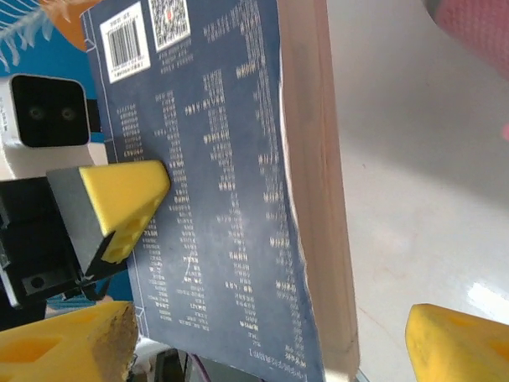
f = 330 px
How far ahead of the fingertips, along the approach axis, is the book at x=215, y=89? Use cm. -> 6.6 centimetres.
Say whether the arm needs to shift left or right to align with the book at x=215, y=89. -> Left.
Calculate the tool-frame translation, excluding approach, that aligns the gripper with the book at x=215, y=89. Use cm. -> 2.2 centimetres to the left and 5.3 centimetres up.
